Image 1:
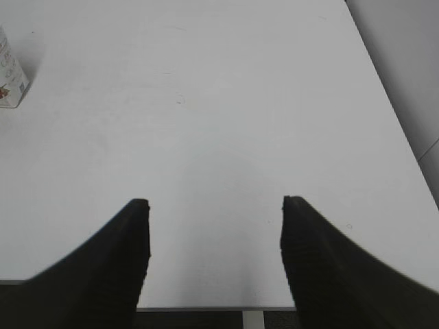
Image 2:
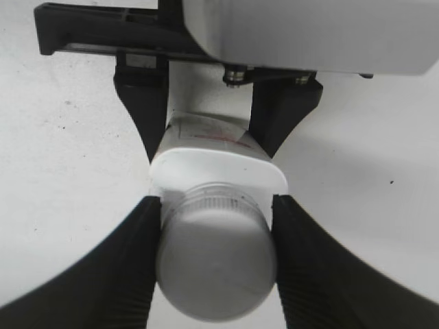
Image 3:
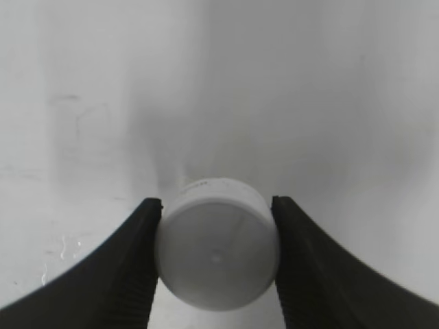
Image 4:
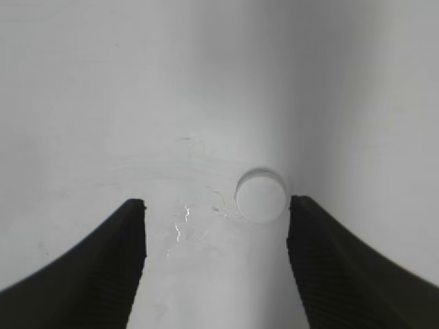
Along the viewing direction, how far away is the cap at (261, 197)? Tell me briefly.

10.2 inches from the camera.

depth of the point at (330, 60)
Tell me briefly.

Its depth is about 9.0 inches.

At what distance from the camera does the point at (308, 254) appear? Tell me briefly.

Maybe 4.0 inches.

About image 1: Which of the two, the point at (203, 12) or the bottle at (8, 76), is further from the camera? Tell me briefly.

The point at (203, 12) sits farther back.

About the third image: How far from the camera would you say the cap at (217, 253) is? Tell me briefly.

4.0 inches or so.

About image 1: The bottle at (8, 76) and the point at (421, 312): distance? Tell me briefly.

I get 18.5 inches.

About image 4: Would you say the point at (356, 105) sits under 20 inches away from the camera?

Yes.

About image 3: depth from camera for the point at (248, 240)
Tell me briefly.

Close to 4.0 inches.

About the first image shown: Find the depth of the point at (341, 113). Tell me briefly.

The depth is 19.3 inches.

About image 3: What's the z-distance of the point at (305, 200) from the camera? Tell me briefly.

It's 4.9 inches away.

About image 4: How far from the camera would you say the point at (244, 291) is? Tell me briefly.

Somewhere near 11.1 inches.

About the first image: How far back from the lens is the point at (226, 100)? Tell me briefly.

Estimated at 19.1 inches.

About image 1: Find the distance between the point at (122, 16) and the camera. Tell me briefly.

Maybe 22.8 inches.

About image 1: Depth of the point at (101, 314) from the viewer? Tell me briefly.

Roughly 2.8 inches.

